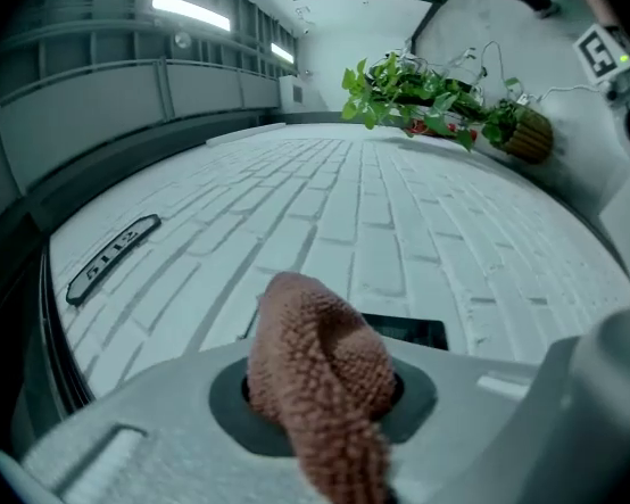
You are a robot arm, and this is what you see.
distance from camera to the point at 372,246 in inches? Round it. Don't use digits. nine inches
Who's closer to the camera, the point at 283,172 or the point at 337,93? the point at 283,172
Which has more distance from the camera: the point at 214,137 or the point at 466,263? the point at 214,137
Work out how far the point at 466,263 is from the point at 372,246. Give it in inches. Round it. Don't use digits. six inches
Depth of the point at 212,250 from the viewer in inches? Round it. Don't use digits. nine inches
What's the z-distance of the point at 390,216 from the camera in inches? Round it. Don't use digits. eleven inches
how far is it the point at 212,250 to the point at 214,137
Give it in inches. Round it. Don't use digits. one hundred two inches
